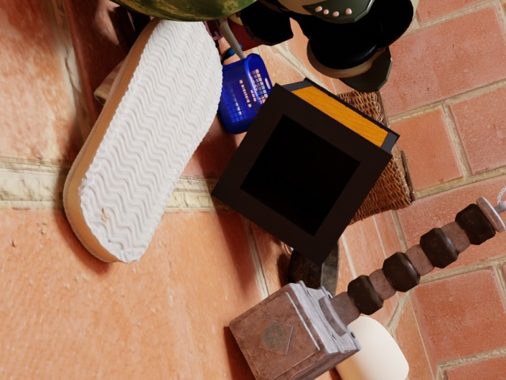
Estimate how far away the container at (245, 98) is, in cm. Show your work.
Edge pixels: (249, 53), (241, 133)
Actual span across the line of sight ≈ 10.4 cm
Span in the image = √((249 - 241)² + (133 - 53)²) = 80 px
Focal length ≈ 660 px
Distance from the camera = focal length · actual span / span in the image = 660 · 10.4 / 80 = 85.8 cm
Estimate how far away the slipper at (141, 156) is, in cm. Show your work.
Edge pixels: (203, 23), (88, 250)
Actual span across the line of sight ≈ 20.6 cm
Span in the image = √((203 - 88)² + (250 - 23)²) = 254 px
Distance from the camera = focal length · actual span / span in the image = 660 · 20.6 / 254 = 53.5 cm
